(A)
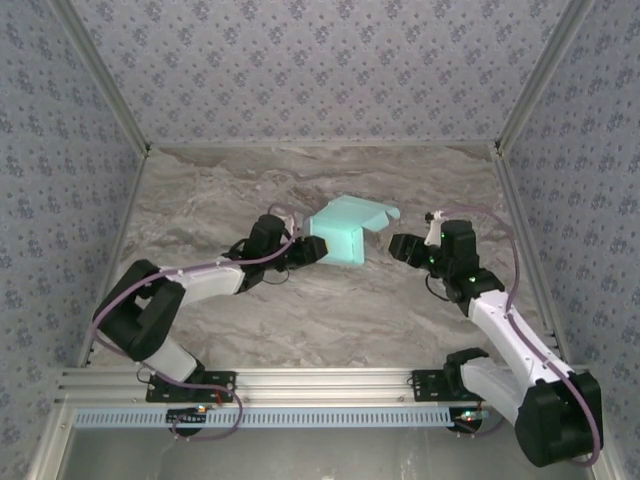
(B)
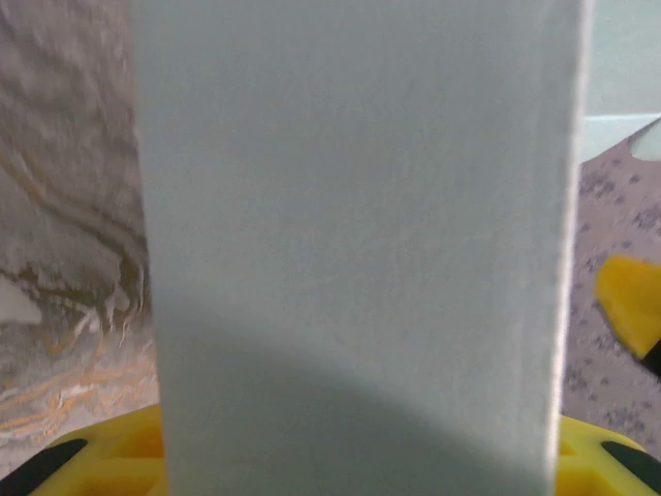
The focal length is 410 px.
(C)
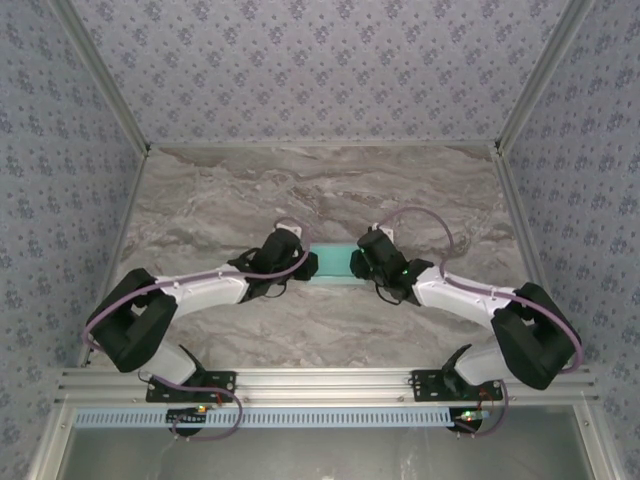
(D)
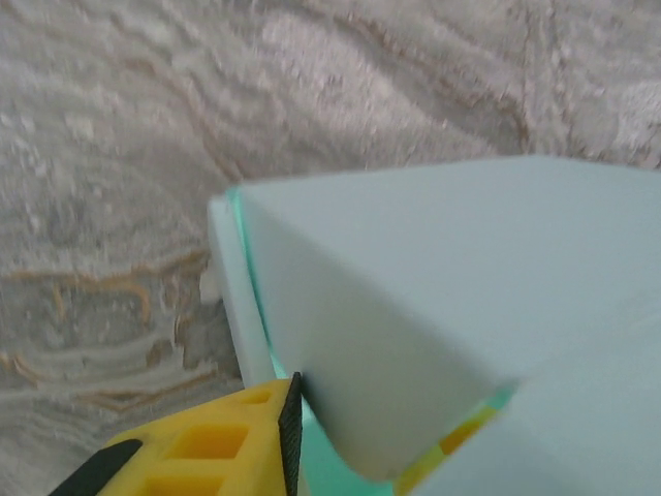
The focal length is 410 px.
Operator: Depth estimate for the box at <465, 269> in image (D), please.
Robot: The camera sees the box at <465, 269> in image (D) at a depth of 8.0cm.
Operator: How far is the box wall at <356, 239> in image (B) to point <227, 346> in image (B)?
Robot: Taking depth into account, the box wall at <356, 239> in image (B) and point <227, 346> in image (B) are 2.2cm apart.
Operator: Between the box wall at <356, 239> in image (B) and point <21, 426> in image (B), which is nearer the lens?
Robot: Of the box wall at <356, 239> in image (B) and point <21, 426> in image (B), the one nearer the lens is the box wall at <356, 239> in image (B).
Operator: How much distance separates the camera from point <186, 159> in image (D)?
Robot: Point <186, 159> in image (D) appears at a camera distance of 15.8cm.
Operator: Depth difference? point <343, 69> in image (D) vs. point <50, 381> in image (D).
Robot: The front-to-back separation from point <50, 381> in image (D) back to point <343, 69> in image (D) is 7.6cm.
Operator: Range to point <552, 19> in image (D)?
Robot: Point <552, 19> in image (D) is at a depth of 28.9cm.
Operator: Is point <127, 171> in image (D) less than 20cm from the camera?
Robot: yes
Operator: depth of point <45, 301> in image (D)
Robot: Seen from the camera, point <45, 301> in image (D) lies at a depth of 12.9cm.
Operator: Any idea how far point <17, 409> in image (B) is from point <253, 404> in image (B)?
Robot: Taking depth into account, point <17, 409> in image (B) and point <253, 404> in image (B) are 11.4cm apart.
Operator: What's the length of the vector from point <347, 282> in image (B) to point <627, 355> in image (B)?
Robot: The segment joining point <347, 282> in image (B) and point <627, 355> in image (B) has a length of 67.6cm.
